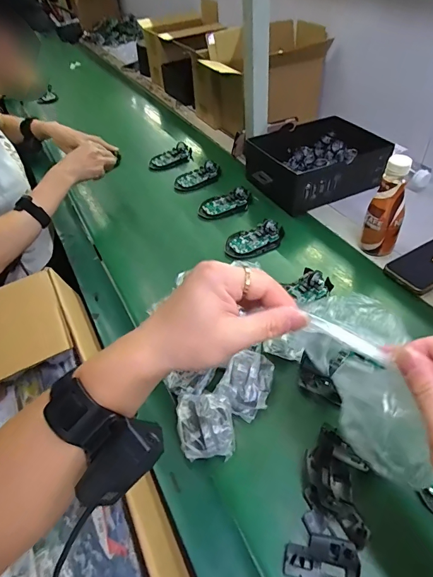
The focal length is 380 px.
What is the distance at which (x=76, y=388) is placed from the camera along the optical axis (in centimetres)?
28.3

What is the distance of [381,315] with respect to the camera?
13.60 inches

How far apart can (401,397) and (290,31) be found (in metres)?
1.01

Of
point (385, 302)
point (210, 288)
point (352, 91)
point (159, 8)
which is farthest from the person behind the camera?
point (159, 8)

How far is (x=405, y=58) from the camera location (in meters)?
0.77

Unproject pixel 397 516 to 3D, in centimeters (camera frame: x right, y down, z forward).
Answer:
(18.0, 22.6, 37.5)

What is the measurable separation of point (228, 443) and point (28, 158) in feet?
2.90

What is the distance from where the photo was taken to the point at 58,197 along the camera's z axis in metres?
0.72

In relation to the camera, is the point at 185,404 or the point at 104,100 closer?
the point at 185,404

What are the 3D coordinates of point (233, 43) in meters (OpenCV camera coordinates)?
(0.042, -0.589, 0.909)

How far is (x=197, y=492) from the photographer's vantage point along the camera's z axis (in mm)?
417

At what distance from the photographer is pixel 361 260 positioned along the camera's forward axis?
690mm

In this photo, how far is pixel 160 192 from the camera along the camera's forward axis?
86.6 centimetres

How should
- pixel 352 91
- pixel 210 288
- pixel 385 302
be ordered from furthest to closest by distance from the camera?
pixel 352 91 > pixel 385 302 > pixel 210 288

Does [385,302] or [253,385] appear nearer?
[253,385]

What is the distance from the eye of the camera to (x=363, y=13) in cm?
78.4

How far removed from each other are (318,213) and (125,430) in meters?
0.61

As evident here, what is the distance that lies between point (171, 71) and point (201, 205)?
728 mm

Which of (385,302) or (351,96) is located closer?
(385,302)

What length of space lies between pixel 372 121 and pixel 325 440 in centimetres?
77.0

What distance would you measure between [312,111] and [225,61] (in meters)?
0.27

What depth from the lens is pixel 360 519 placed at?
0.37 meters

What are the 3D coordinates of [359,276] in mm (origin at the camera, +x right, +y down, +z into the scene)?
(257, -22, 681)
